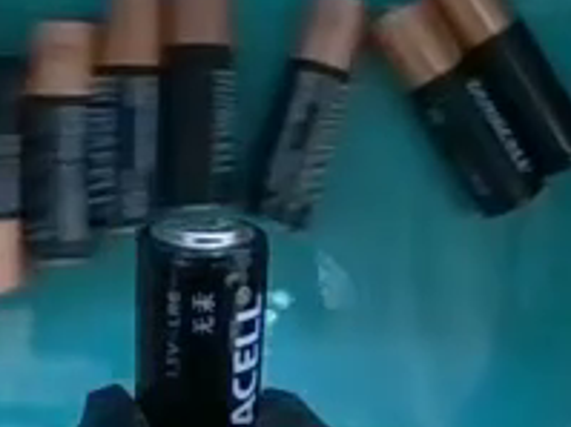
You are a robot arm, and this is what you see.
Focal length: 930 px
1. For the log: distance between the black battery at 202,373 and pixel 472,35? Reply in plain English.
The segment joining the black battery at 202,373 and pixel 472,35 has a length of 13.5 centimeters.
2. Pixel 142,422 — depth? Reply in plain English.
The distance between the lens and pixel 142,422 is 9.3 centimeters.
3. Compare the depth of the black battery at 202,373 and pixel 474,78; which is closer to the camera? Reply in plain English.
Between the black battery at 202,373 and pixel 474,78, the one more in the foreground is the black battery at 202,373.
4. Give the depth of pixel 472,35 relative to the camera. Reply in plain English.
From the lens, pixel 472,35 is about 20.5 centimeters away.
